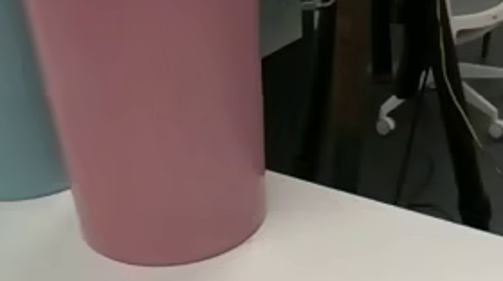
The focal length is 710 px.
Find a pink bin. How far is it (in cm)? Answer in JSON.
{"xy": [150, 56], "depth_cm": 43.1}
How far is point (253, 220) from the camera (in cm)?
55.0
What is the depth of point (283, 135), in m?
2.535
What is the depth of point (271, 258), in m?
0.529
